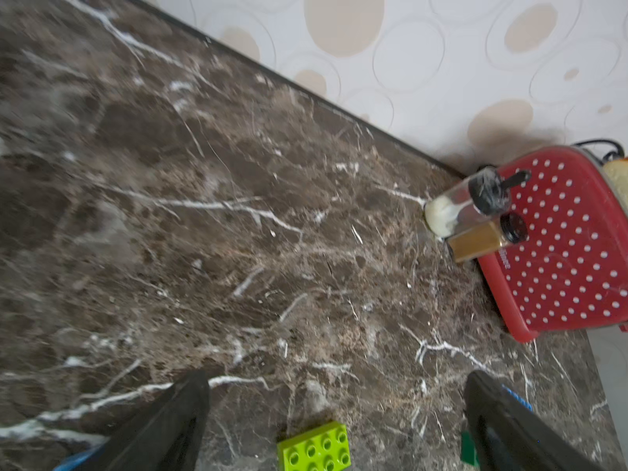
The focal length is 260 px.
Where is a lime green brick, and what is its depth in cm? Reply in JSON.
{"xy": [317, 450], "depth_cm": 23.7}
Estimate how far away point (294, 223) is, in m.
0.323
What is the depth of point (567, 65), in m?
0.395
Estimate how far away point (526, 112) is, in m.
0.465
